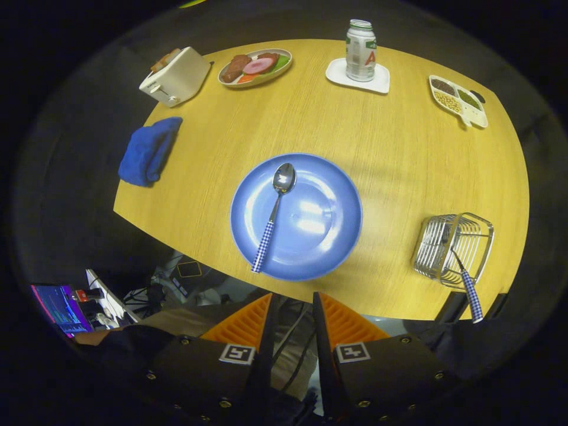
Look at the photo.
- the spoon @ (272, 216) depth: 304 millimetres
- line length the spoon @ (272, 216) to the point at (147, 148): 372 millimetres
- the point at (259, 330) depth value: 89 millimetres
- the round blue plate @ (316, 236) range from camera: 291 millimetres
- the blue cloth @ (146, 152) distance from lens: 358 millimetres
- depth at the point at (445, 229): 181 millimetres
